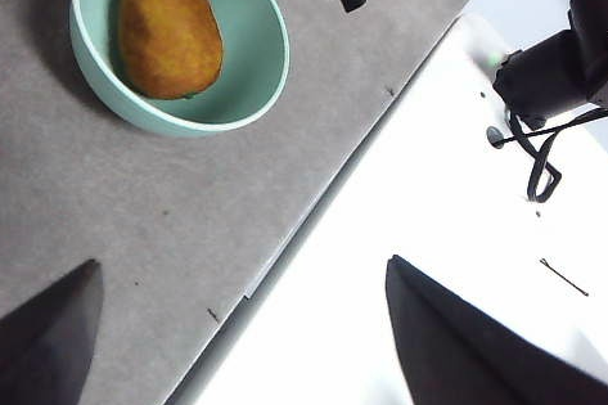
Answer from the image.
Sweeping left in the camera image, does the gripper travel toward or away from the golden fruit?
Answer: toward
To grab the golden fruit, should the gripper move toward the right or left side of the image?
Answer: left
